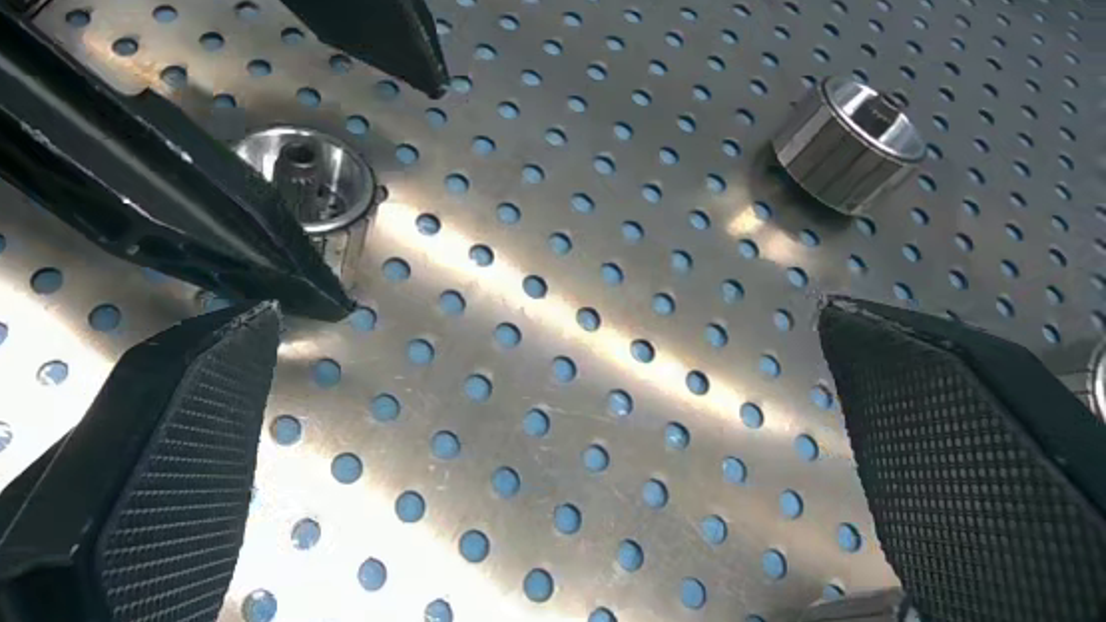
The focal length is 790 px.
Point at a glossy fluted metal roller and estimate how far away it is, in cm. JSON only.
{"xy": [847, 144], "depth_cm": 21.9}
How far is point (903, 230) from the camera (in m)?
0.251
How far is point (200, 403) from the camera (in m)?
0.076
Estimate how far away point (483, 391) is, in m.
0.187
